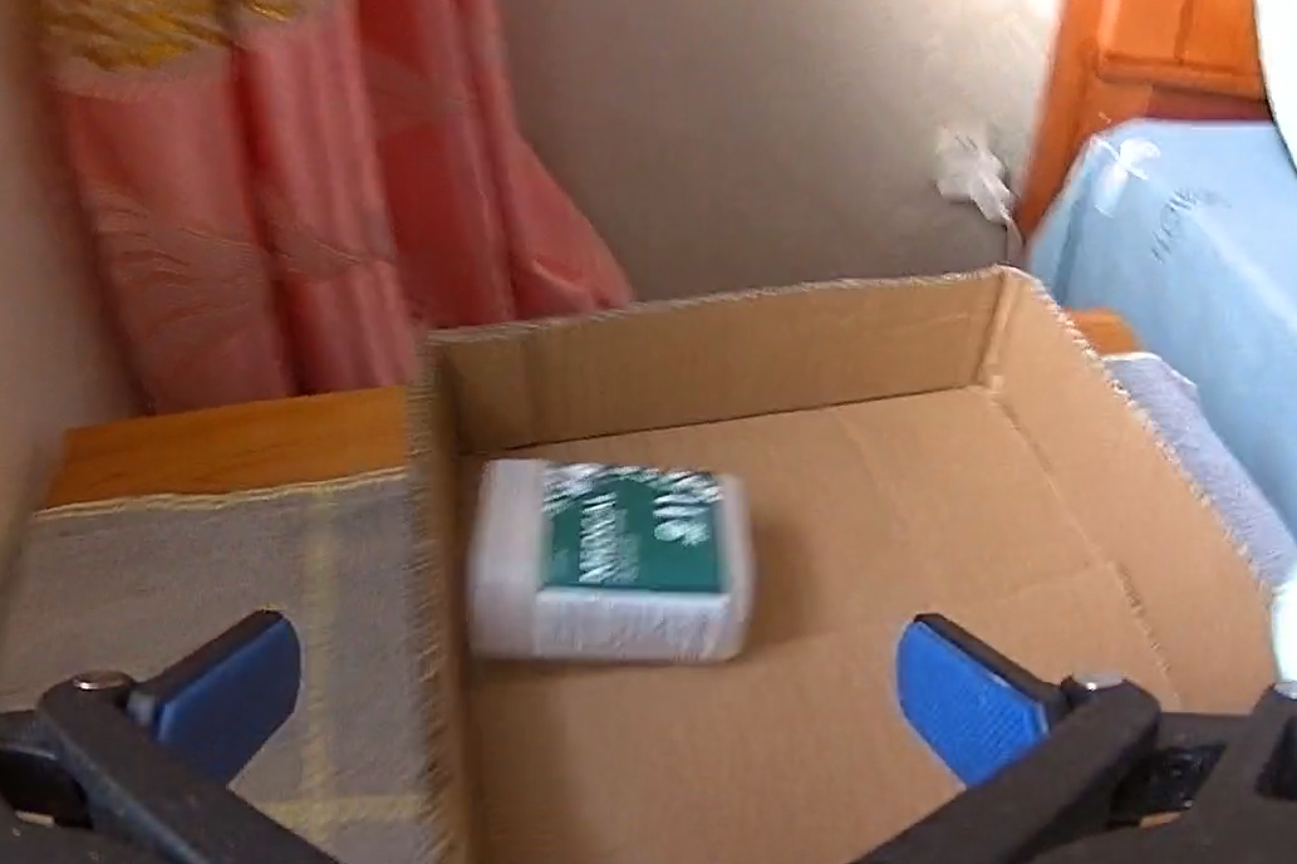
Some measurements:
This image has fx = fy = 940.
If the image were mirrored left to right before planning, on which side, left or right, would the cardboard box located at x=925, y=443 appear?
left
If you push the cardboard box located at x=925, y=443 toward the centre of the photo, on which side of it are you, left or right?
right
